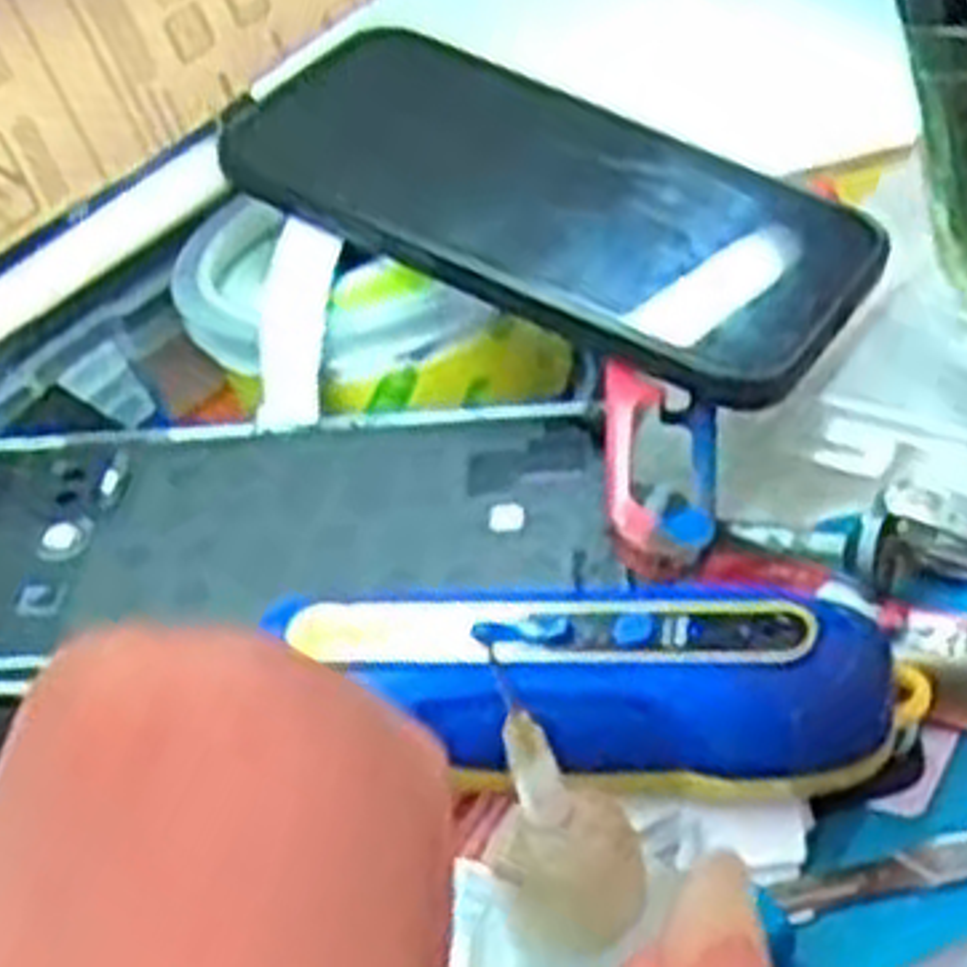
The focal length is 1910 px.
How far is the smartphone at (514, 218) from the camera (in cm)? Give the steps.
Opposite edges: (247, 104), (832, 340)
Physical size across the view ≈ 14.4 cm
Apparent size = √((832 - 247)² + (340 - 104)²) = 631 px
Depth = focal length · physical size / apparent size = 1910 · 14.4 / 631 = 43.6 cm
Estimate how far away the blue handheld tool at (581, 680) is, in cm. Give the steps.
Opposite edges: (289, 646), (894, 650)
Physical size across the view ≈ 10.6 cm
Apparent size = √((894 - 289)² + (650 - 646)²) = 605 px
Depth = focal length · physical size / apparent size = 1910 · 10.6 / 605 = 33.5 cm
